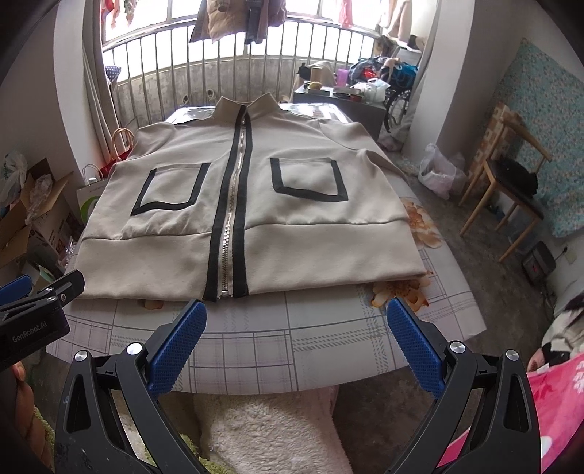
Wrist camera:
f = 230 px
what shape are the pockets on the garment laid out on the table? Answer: they're roughly rectangular.
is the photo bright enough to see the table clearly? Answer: yes, well lit by daylight
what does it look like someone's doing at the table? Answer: it looks like a garment has been spread out flat, maybe ready to be folded.
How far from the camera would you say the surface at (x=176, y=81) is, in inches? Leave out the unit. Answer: 58.2
